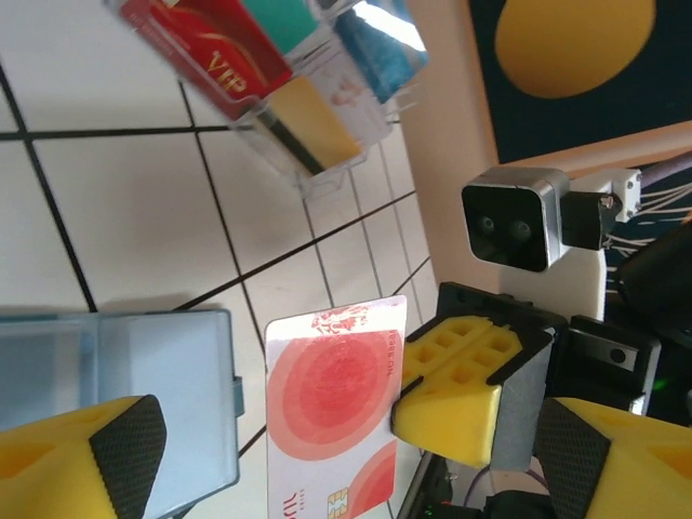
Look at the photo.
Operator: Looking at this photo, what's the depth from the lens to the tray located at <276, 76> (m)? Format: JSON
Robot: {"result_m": 0.280}
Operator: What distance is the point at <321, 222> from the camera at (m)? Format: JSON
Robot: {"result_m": 0.386}
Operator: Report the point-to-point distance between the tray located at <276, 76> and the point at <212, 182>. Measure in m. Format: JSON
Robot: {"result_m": 0.082}
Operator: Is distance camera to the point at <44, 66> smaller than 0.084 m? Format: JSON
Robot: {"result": false}
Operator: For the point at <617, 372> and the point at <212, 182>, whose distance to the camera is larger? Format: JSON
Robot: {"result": "point at <212, 182>"}
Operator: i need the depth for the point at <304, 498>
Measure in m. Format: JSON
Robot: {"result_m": 0.142}
